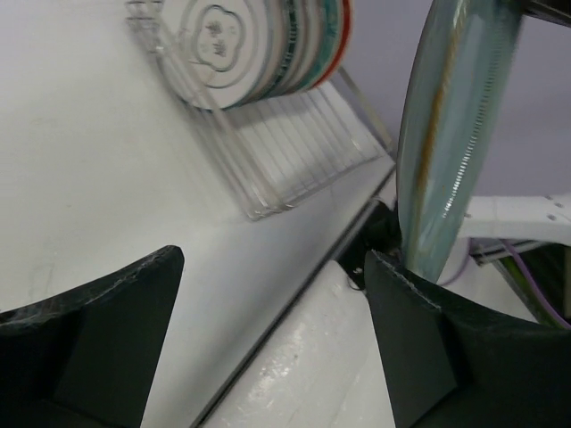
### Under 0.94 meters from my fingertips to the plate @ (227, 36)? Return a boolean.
true

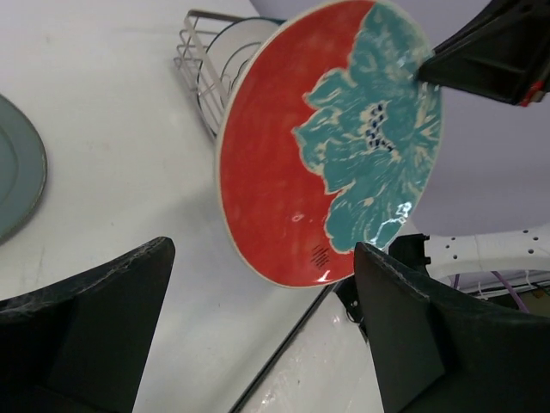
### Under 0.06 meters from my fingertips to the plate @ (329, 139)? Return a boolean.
false

